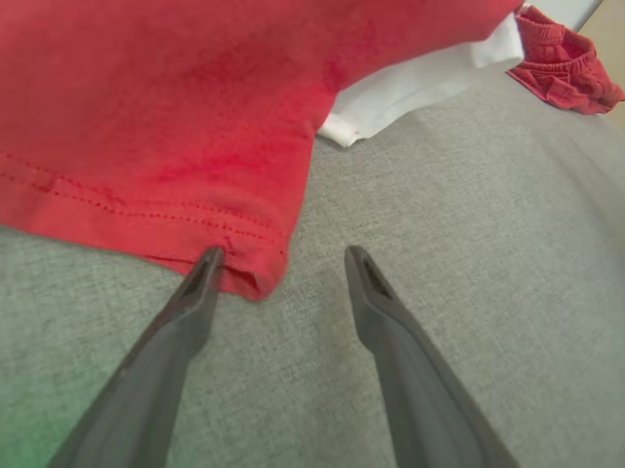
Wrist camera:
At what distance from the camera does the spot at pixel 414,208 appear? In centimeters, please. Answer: 14.9
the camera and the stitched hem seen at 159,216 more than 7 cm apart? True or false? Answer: True.
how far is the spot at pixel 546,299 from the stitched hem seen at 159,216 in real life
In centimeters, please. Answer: 16.8
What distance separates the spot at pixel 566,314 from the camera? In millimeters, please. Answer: 153
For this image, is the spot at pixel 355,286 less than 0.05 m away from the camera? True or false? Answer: False.
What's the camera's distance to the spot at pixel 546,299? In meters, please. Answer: 0.153
